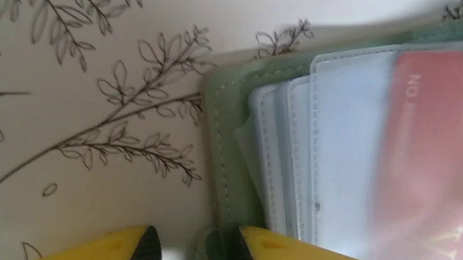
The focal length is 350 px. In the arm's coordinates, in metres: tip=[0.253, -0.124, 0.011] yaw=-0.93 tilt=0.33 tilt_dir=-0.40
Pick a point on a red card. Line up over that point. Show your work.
Red card: at (422, 203)
Going straight down, the gripper lands at: (191, 242)
Gap right in the picture: about 0.068 m
Gap up in the picture: about 0.004 m
Picture right, in the arm's axes = (cos(yaw), sin(yaw)) = (cos(-0.93), sin(-0.93)) = (0.598, -0.802)
Picture up, in the arm's axes = (-sin(yaw), cos(yaw)) = (0.802, 0.598)
Move = gap right * picture right + gap up * picture up = 0.068 * (0.598, -0.802) + 0.004 * (0.802, 0.598) = (0.044, -0.052) m
Goal = tip + move = (0.253, -0.124) + (0.044, -0.052) = (0.297, -0.176) m
Length of the move = sqrt(0.044^2 + (-0.052)^2) = 0.068 m
Already lined up (within 0.02 m)? 0.068 >= 0.02, so no
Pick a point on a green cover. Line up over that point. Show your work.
Green cover: at (230, 84)
Going straight down, the gripper lands at: (191, 242)
Gap right in the picture: about 0.010 m
Gap up in the picture: about 0.042 m
Picture right, in the arm's axes = (cos(yaw), sin(yaw)) = (cos(-0.93), sin(-0.93)) = (0.598, -0.802)
Picture up, in the arm's axes = (-sin(yaw), cos(yaw)) = (0.802, 0.598)
Move = gap right * picture right + gap up * picture up = 0.010 * (0.598, -0.802) + 0.042 * (0.802, 0.598) = (0.040, 0.017) m
Goal = tip + move = (0.253, -0.124) + (0.040, 0.017) = (0.293, -0.107) m
Length of the move = sqrt(0.040^2 + 0.017^2) = 0.043 m
Already lined up (within 0.02 m)? 0.043 >= 0.02, so no
